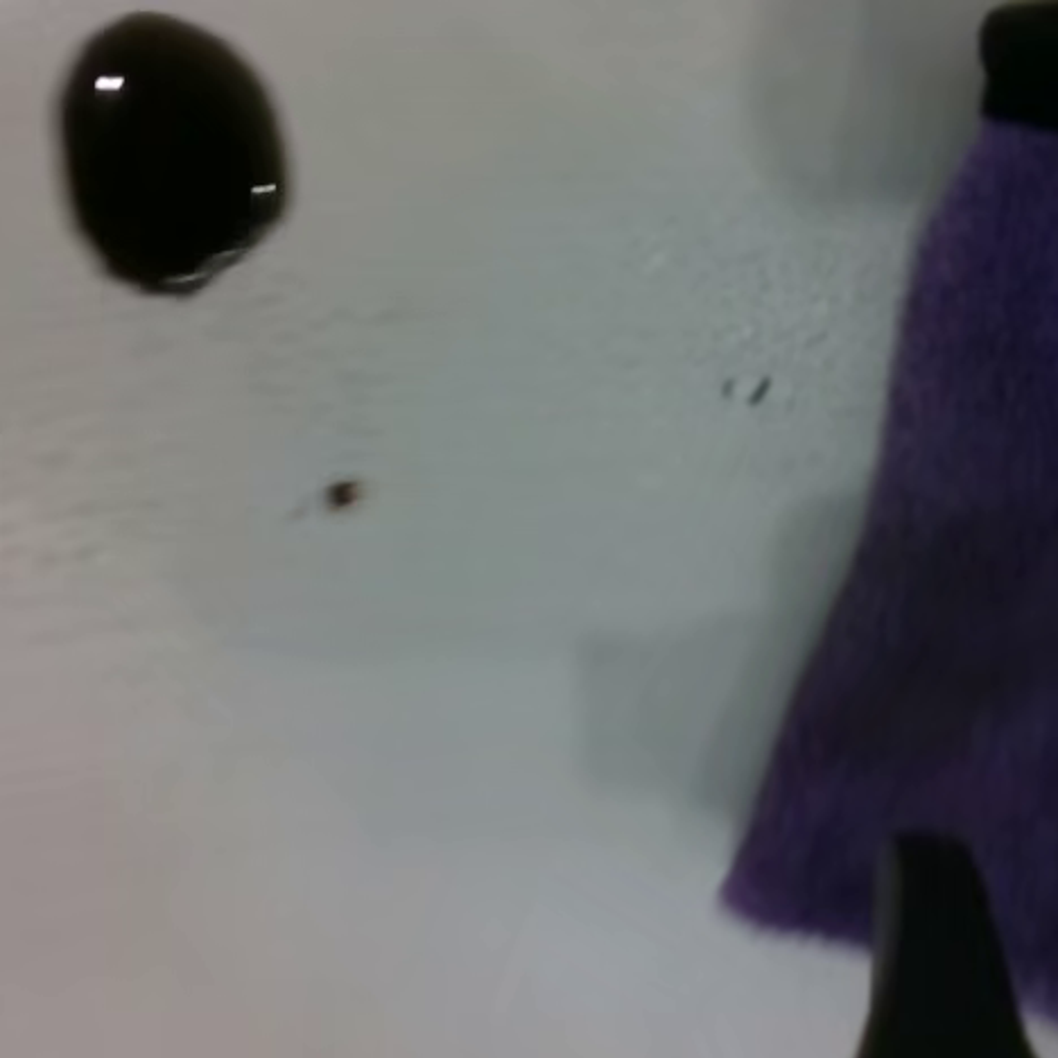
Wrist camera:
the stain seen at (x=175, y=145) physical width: 1.2 in
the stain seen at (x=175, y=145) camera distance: 6.9 in
